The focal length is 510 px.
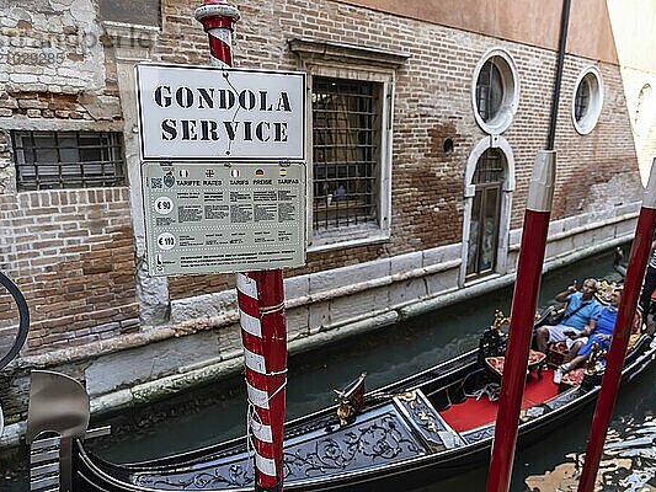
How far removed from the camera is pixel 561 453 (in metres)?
3.38

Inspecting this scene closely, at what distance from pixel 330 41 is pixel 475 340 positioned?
323 cm

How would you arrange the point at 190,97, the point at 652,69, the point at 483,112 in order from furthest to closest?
the point at 652,69, the point at 483,112, the point at 190,97

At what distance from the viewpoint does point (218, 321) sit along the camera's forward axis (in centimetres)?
414

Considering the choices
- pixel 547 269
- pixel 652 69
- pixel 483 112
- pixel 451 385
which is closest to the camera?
pixel 451 385

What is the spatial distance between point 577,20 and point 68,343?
6.88 m

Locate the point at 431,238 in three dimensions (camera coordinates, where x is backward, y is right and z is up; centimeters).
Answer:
(-564, 115, 9)

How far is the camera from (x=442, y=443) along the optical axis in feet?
9.08

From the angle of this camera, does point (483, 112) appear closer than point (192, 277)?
No

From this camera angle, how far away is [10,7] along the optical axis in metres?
2.96

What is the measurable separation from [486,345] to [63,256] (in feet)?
9.67

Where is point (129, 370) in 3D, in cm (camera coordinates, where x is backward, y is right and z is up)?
(-380, -146, -92)

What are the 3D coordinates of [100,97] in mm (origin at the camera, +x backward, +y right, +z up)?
(-3334, -1471, 959)

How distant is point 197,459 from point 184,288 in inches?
65.2

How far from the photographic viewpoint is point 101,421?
12.0 ft

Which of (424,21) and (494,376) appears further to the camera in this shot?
(424,21)

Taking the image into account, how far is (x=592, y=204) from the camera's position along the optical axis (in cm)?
800

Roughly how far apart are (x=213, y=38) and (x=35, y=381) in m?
1.34

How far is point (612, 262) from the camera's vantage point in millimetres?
8108

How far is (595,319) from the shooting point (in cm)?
395

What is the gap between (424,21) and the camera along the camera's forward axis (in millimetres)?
4902

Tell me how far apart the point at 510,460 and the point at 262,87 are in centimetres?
116

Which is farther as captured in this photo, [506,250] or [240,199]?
[506,250]
